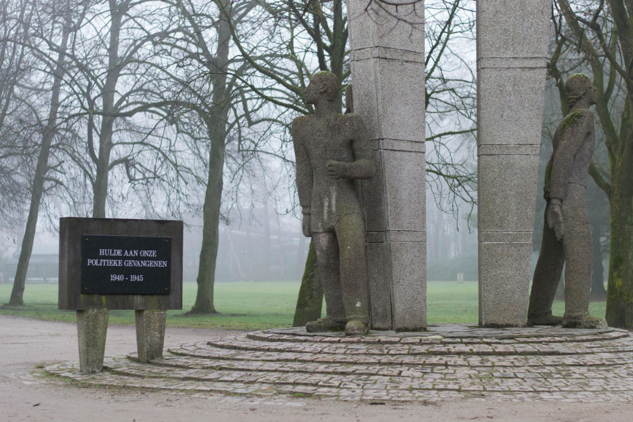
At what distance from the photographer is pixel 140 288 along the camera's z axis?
8.39 m

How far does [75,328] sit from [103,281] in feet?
34.3

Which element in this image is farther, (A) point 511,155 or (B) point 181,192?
(B) point 181,192

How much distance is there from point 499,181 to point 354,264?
224 centimetres

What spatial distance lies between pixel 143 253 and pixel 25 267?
884 inches

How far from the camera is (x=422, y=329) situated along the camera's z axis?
9328 millimetres

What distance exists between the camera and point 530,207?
9688 mm

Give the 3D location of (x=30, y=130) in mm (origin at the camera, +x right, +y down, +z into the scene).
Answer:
(-8696, -2441, 23906)

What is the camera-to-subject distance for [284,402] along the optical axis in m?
6.21

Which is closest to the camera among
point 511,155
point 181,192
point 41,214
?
point 511,155

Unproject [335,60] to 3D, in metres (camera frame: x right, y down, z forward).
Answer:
(0.40, -3.10, 16.20)

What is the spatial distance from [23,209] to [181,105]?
49.0 ft

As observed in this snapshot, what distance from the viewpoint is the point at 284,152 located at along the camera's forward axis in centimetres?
1892

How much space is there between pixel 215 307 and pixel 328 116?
21.1 metres

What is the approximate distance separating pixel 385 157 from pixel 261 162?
12.5m

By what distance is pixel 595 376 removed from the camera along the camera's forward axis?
692cm

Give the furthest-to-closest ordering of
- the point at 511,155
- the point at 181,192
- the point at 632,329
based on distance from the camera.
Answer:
the point at 181,192, the point at 632,329, the point at 511,155

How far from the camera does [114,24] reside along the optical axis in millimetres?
23594

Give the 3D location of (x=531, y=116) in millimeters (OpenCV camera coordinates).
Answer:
(2676, -1182, 9805)

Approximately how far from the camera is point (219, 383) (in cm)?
702

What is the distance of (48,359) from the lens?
1052cm

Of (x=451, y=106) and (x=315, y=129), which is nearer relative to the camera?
(x=315, y=129)
